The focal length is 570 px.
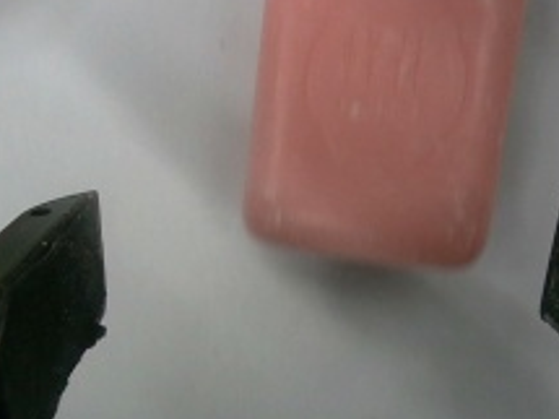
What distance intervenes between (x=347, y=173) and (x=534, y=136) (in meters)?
0.057

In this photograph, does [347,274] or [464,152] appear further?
[347,274]

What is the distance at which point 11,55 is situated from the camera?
0.148 metres

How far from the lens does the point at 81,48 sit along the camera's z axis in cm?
14.7

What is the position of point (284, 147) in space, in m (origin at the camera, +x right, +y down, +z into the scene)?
(0.001, -0.013, 0.119)

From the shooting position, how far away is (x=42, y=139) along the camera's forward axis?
15.1 centimetres

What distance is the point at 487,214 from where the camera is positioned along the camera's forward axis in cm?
12.0

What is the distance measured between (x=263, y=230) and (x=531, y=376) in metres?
0.086

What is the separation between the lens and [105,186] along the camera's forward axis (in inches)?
5.99

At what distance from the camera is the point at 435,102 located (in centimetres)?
11.4

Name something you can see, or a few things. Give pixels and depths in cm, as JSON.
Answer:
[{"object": "pink soap bar", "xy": [391, 71], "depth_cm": 11.3}, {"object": "white table sheet", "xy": [146, 407], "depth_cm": 16.2}]

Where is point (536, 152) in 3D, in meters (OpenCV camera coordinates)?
(0.065, -0.014, 0.143)

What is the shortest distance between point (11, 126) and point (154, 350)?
0.073 m

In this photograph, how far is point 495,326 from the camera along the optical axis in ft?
0.496

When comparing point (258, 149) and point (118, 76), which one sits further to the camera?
point (118, 76)

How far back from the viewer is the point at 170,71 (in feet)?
0.479
